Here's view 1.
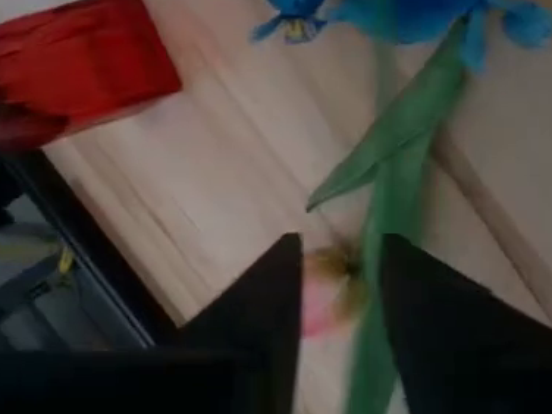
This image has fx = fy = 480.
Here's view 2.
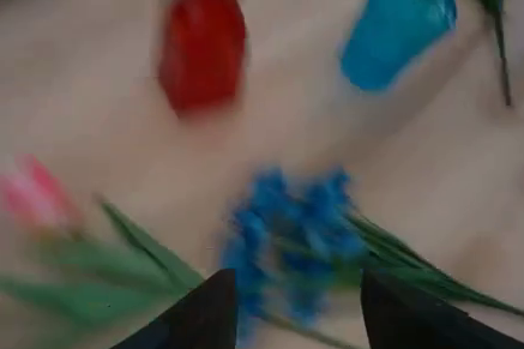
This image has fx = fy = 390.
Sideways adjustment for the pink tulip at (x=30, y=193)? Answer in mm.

left 151

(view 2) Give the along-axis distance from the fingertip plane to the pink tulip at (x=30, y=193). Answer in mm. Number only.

125

